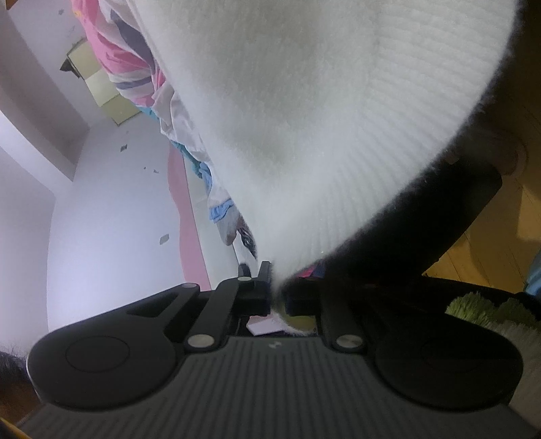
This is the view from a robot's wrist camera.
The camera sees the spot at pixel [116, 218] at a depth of 178 cm.
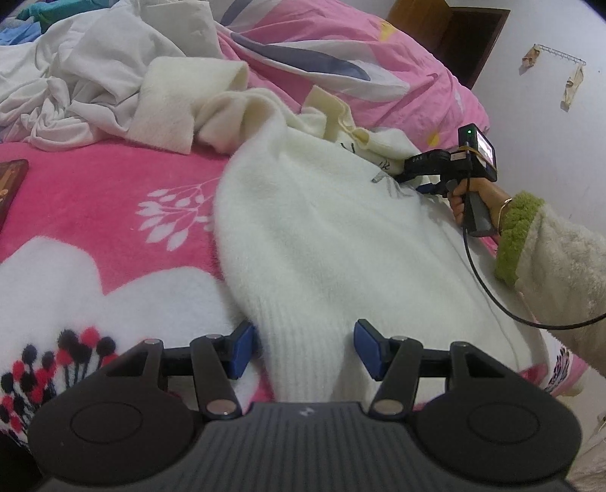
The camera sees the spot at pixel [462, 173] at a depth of 37 cm.
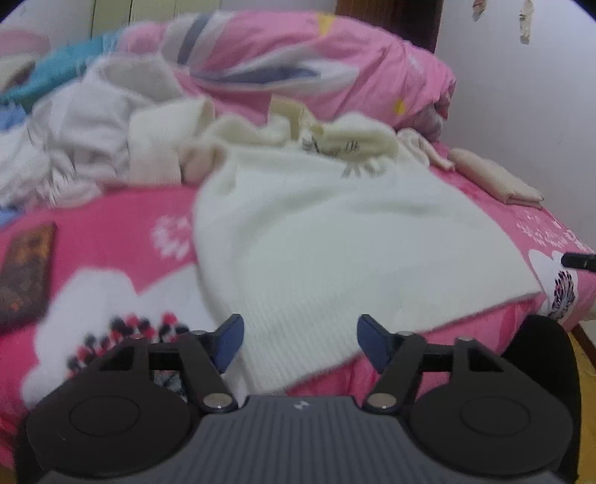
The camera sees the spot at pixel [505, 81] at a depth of 103 cm.
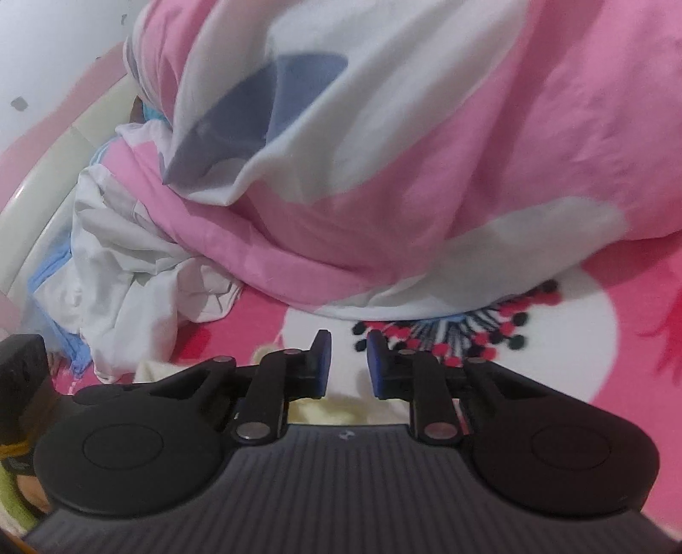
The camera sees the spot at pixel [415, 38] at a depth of 10 cm.
